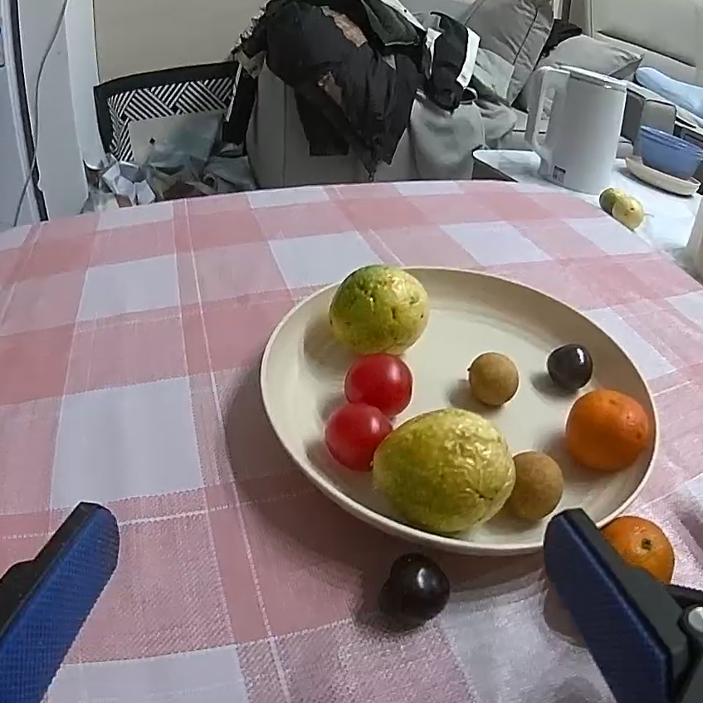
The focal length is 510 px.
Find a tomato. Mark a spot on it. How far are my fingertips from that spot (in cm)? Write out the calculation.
Where the fingertips would meet: at (330, 496), depth ~ 13.1 cm
Tomato: at (378, 381), depth ~ 23.3 cm
Ahead = object depth - fingertip depth = 23.3 - 13.1 = 10.2 cm
Right of the fingertips ~ 2.2 cm
Down from the fingertips ~ -2.7 cm
Total distance = sqrt(ahead**2 + right**2 + down**2) = sqrt(10.2**2 + 2.2**2 + (-2.7)**2) = 10.8 cm
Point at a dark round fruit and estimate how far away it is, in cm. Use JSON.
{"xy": [415, 594], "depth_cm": 16.0}
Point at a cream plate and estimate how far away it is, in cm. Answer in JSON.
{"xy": [479, 314], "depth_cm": 31.2}
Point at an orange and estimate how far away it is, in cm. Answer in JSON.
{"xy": [608, 429], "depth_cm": 20.6}
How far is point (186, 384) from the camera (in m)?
0.263
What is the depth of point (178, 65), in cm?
162.9
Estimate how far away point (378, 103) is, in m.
1.045
